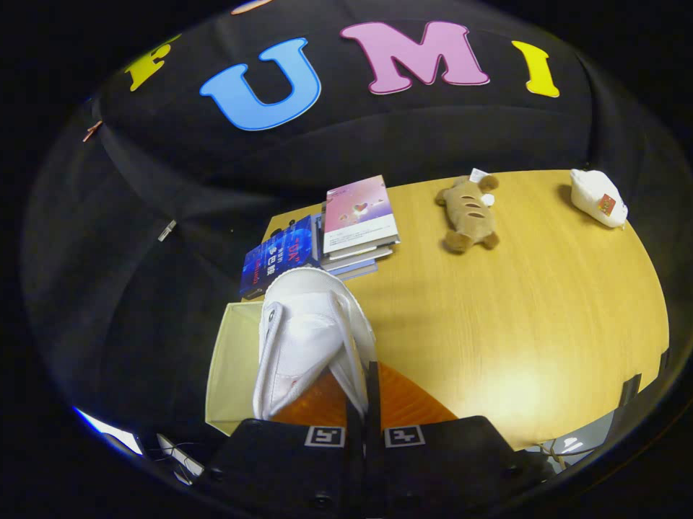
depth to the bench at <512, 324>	0.332 m.
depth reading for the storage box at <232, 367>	0.355 m.
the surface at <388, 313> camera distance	0.452 m.
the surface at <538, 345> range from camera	0.283 m.
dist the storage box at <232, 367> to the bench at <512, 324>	0.516 m.
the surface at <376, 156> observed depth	0.647 m.
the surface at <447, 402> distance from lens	0.298 m.
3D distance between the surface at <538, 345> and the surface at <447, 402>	0.197 m.
